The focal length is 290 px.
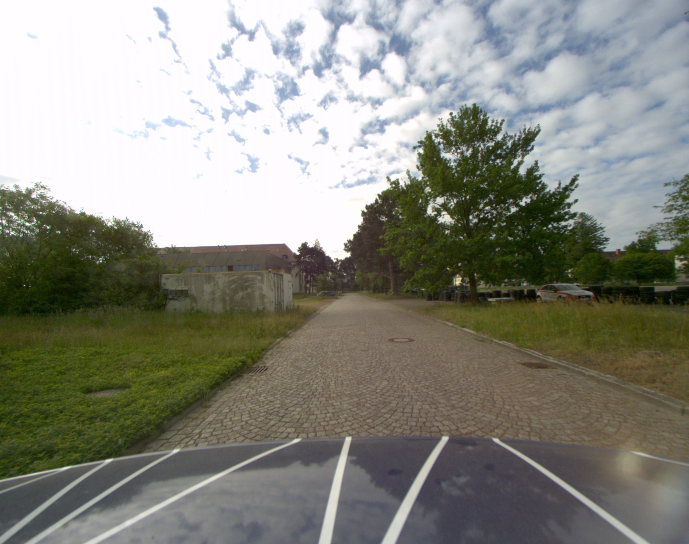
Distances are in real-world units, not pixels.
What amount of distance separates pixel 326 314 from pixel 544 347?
13.3 meters

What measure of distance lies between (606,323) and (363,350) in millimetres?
6092

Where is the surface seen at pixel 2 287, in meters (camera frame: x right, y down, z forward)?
(-18.19, 0.85, 15.60)

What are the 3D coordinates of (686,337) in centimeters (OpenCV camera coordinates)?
(755, 144, 608)

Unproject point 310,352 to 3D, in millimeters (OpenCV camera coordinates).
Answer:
(-914, 2202, 7706)

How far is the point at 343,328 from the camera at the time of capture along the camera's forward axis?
11745mm

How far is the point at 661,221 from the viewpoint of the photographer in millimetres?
7535

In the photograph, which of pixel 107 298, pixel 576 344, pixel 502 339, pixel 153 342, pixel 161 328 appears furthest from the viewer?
pixel 107 298

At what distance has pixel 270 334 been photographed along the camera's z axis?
31.7 ft

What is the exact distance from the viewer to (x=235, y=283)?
15149mm

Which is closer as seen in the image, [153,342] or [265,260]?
[153,342]

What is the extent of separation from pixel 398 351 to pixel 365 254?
1407 inches

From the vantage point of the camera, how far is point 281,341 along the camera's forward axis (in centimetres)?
924

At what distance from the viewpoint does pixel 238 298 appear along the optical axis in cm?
1512

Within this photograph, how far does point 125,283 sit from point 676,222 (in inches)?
791

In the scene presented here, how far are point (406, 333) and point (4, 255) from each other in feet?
66.5

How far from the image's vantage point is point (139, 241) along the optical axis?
19125 mm

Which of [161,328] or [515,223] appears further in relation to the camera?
[515,223]

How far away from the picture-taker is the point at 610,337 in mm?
6479

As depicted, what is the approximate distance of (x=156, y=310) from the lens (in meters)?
15.1

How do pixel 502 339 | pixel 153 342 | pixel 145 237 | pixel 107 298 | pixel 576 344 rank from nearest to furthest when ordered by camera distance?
pixel 576 344 < pixel 502 339 < pixel 153 342 < pixel 107 298 < pixel 145 237

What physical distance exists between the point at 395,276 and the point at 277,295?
2296 centimetres

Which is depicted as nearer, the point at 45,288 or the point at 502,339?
the point at 502,339
